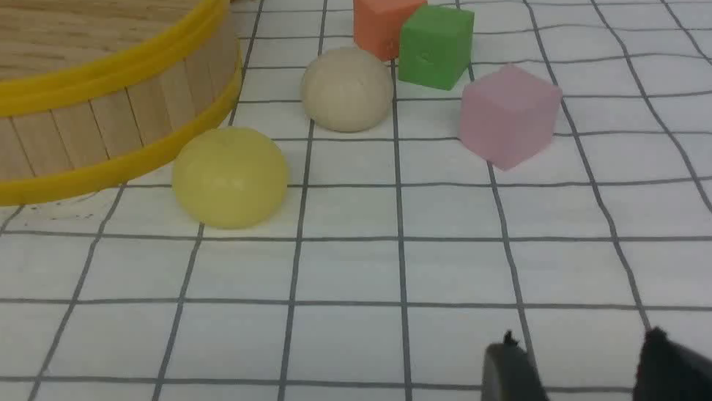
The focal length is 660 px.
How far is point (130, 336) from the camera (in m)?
0.28
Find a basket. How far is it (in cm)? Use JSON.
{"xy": [75, 78], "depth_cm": 30.6}
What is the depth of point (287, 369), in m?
0.26
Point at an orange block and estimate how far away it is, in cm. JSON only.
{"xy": [387, 2], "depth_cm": 41.1}
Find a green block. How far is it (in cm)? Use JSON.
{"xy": [436, 37], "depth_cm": 38.0}
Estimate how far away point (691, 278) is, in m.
0.28
